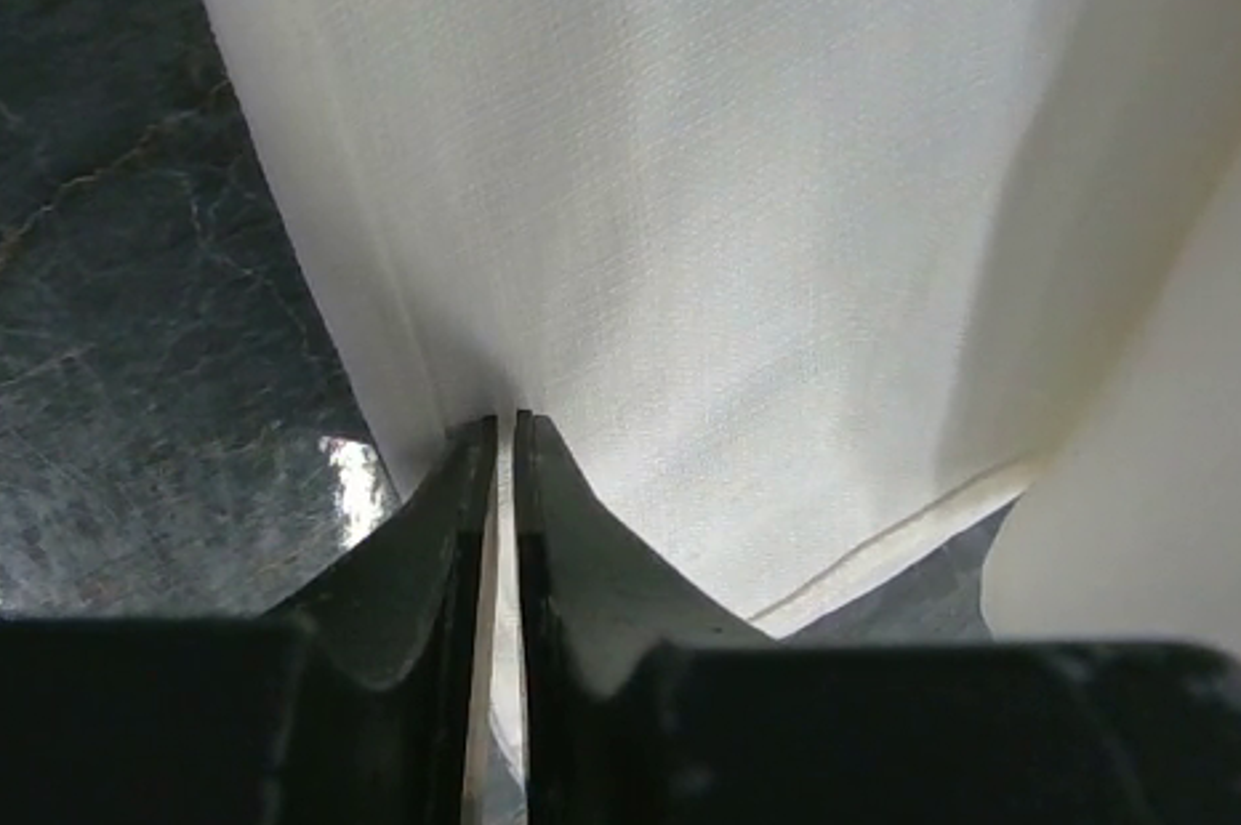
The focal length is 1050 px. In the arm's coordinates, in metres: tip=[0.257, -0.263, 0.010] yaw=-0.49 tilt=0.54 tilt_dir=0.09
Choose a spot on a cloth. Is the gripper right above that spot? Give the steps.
Cloth: pixel (749, 62)
Where the gripper would land: (493, 433)
Offset right in the image ≈ 0.038 m
Offset up in the image ≈ 0.051 m
Image right, in the arm's axes = (cos(yaw), sin(yaw)) = (cos(-0.49), sin(-0.49)) = (0.882, -0.471)
Image up, in the arm's axes = (-sin(yaw), cos(yaw)) = (0.471, 0.882)
Move = offset right * image right + offset up * image up = 0.038 * (0.882, -0.471) + 0.051 * (0.471, 0.882) = (0.058, 0.027) m
New position = tip + move = (0.257, -0.263) + (0.058, 0.027) = (0.315, -0.236) m
Length of the move = sqrt(0.058^2 + 0.027^2) = 0.064 m
Lined up (within 0.02 m)? 0.064 >= 0.02, so no
